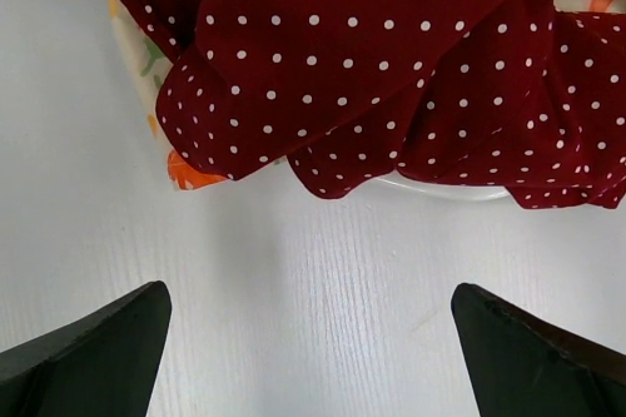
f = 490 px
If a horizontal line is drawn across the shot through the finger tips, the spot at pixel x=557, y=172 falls above it.
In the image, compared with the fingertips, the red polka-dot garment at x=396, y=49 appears higher.
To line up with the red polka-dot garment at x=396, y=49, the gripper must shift right.
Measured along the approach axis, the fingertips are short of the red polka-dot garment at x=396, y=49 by 2.5 inches.
